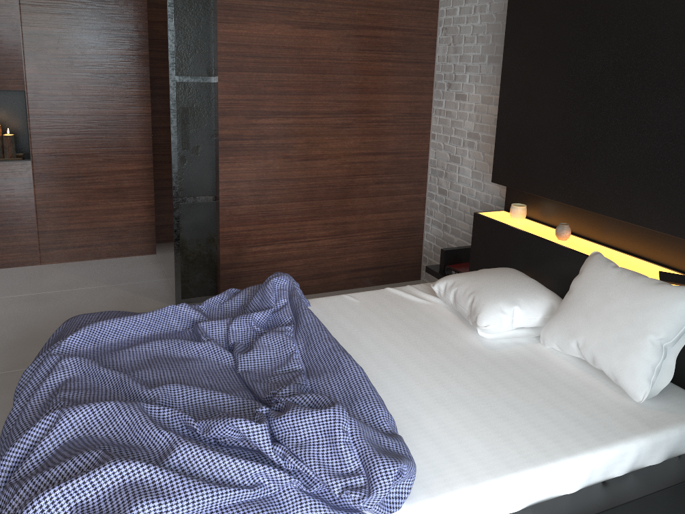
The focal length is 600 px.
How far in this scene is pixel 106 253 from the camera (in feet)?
15.6

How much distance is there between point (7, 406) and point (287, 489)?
185 centimetres

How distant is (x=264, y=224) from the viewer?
12.8 ft

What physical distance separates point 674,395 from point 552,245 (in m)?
0.86

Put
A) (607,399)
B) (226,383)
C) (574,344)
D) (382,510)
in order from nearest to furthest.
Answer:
(382,510) < (226,383) < (607,399) < (574,344)

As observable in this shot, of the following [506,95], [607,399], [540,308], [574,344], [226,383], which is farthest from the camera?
[506,95]

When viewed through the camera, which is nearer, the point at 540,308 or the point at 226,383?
the point at 226,383

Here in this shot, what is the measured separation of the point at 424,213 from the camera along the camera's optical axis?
439 cm

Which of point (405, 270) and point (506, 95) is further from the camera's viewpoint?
point (405, 270)

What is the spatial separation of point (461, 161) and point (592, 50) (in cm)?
137

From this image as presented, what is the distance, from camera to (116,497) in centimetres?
139

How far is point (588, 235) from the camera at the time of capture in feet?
9.63

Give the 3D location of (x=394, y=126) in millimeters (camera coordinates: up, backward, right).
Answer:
(896, -4076, 356)

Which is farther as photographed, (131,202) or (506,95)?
(131,202)

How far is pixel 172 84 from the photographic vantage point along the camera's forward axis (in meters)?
3.49

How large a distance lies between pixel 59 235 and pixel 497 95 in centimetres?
333

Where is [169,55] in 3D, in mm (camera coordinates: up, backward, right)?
(1177, -3431, -1014)

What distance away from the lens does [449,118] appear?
3.99m

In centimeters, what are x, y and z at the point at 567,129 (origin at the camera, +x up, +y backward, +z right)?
(60, -282, 107)

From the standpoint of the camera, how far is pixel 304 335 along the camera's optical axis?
7.26 feet

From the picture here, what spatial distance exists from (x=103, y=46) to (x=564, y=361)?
3748 mm

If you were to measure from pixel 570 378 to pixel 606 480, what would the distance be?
17.8 inches

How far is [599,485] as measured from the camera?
6.26 feet
